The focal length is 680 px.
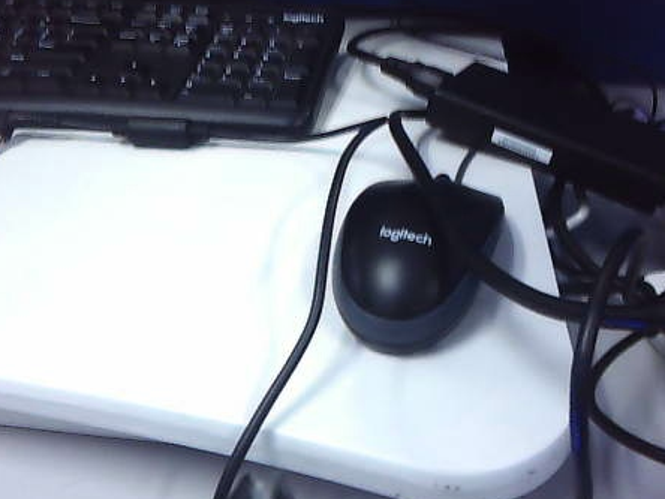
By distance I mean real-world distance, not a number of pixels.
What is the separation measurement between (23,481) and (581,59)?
53.4cm

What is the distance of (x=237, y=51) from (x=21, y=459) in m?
0.270

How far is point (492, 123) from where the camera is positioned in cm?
35.9

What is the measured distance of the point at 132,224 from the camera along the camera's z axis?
1.054 ft

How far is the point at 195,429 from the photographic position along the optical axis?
23.1 centimetres

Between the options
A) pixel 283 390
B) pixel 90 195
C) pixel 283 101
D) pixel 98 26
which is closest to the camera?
pixel 283 390

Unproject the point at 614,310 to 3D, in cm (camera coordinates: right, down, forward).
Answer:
(7.2, 1.6, 17.6)

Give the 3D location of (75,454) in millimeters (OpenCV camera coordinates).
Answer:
(-104, 83, 279)

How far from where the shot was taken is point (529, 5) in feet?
1.871

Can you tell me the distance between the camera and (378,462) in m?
0.214

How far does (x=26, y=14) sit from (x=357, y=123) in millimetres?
261

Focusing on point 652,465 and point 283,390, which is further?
point 652,465

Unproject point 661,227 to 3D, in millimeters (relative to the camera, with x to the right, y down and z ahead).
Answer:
(196, -14, 409)

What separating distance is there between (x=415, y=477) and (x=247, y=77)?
273mm

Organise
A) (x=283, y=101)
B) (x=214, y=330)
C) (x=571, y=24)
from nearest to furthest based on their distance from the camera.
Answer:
1. (x=214, y=330)
2. (x=283, y=101)
3. (x=571, y=24)

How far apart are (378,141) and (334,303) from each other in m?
0.144

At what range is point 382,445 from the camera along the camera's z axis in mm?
218

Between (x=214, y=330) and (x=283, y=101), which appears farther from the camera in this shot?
(x=283, y=101)

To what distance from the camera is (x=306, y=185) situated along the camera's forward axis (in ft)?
1.149

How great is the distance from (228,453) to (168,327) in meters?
0.057

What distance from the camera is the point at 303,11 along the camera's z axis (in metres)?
0.491

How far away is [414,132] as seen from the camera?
39.5 cm
